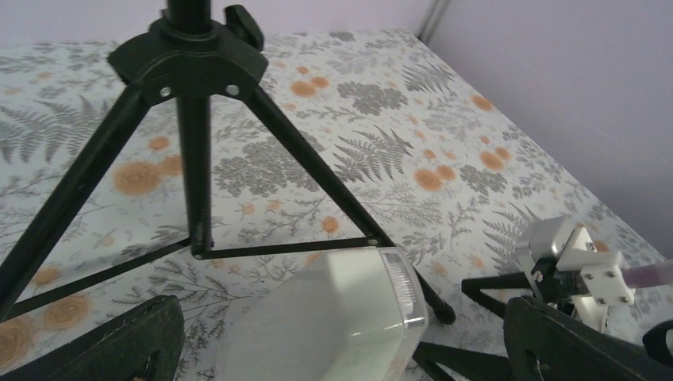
Input: Would rotating the camera to the right push the black tripod leg at pixel x=40, y=237 further from the centre of view?
Output: yes
Input: Between the black tripod leg at pixel x=40, y=237 and the image centre, which has the larger pixel x-coordinate, the object or the centre?
Output: the centre
